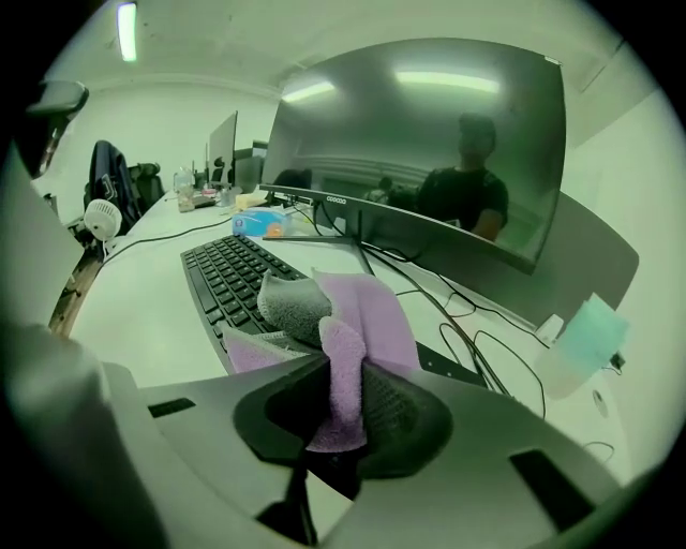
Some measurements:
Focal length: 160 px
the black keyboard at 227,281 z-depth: 7 inches
